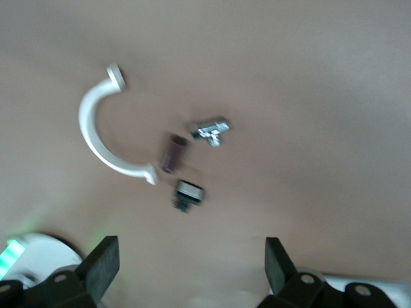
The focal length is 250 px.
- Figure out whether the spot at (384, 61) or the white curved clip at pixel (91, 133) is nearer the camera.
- The spot at (384, 61)
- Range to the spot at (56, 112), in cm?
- 41.4 cm
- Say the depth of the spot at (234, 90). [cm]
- 36.8 cm
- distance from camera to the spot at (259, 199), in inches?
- 18.2 in
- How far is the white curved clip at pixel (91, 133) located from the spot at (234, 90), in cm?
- 24.6 cm
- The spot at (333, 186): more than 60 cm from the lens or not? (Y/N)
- N
